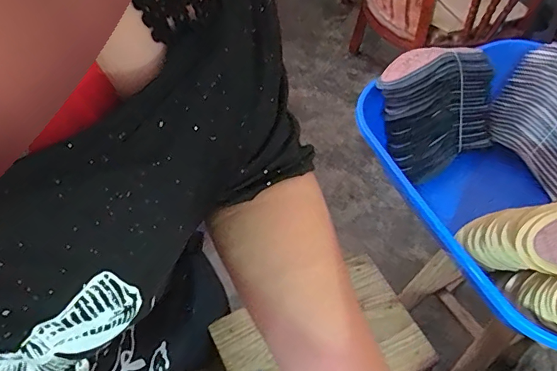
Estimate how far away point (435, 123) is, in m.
0.876
